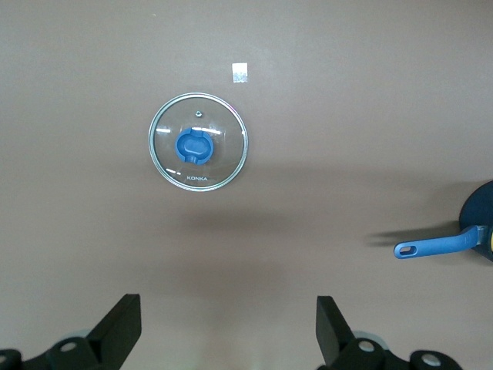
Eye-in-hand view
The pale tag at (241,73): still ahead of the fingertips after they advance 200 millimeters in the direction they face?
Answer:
yes
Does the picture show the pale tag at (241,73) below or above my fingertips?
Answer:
above
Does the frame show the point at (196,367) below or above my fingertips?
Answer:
below
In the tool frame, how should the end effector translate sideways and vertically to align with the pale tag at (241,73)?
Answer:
left by 3 millimeters, then up by 223 millimeters
